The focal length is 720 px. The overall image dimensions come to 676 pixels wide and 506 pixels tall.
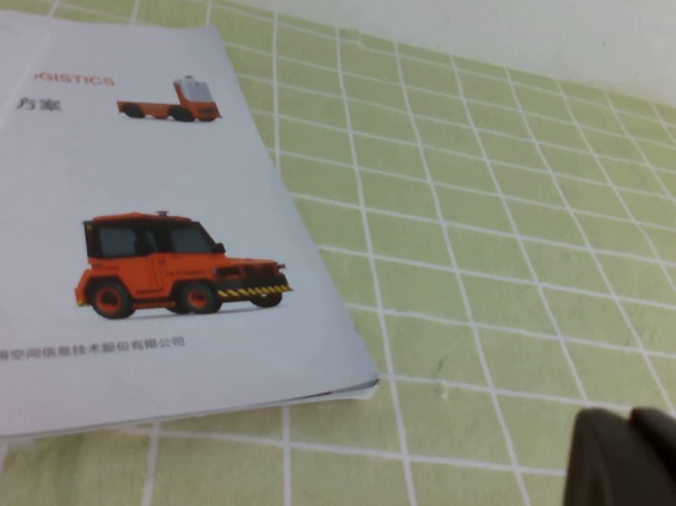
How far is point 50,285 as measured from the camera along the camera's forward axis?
0.284 meters

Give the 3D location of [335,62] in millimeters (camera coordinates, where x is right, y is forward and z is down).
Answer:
(-2, 483, -126)

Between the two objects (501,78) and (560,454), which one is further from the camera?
(501,78)

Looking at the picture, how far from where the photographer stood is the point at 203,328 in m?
0.290

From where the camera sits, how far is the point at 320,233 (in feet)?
1.183

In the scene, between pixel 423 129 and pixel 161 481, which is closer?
pixel 161 481

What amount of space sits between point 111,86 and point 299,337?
182 millimetres

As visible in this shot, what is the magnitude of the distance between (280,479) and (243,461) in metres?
0.015

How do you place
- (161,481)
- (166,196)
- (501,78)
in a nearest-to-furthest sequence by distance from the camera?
(161,481) → (166,196) → (501,78)

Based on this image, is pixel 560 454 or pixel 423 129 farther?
pixel 423 129

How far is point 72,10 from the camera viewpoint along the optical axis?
0.430 m

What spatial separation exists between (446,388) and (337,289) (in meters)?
0.067

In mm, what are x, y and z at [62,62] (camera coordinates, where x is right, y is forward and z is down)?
(-146, 389, -101)

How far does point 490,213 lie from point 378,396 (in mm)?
161

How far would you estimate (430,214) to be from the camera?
0.400 meters

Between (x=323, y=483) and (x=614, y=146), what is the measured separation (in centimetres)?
36.6

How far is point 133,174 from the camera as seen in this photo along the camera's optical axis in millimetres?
344

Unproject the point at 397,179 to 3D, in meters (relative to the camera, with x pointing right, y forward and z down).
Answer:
(0.034, 0.413, -0.042)

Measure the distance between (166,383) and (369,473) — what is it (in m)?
0.083

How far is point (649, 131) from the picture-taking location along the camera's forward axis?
558mm

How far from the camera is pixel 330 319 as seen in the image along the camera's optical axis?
12.44 inches

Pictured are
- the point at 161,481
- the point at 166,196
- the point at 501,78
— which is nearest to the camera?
the point at 161,481

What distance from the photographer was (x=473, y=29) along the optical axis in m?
0.534
